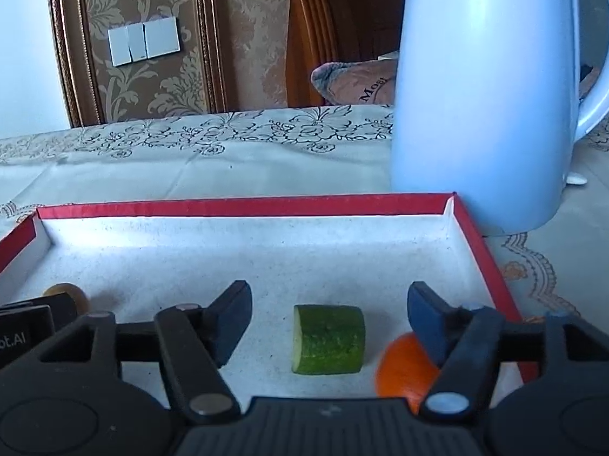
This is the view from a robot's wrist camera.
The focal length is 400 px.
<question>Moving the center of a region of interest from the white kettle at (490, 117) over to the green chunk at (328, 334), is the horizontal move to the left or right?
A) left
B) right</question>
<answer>A</answer>
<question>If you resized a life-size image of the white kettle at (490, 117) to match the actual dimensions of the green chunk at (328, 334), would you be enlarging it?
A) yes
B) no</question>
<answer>B</answer>
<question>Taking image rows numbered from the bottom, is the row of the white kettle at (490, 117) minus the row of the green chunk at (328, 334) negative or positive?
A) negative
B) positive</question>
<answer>B</answer>
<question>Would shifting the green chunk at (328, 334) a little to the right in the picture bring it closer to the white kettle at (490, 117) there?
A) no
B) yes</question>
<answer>B</answer>
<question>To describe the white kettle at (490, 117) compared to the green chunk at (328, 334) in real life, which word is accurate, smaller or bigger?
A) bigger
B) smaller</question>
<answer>A</answer>
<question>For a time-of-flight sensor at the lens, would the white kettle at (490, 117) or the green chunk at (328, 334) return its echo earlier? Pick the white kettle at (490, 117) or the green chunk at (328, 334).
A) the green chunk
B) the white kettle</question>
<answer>A</answer>
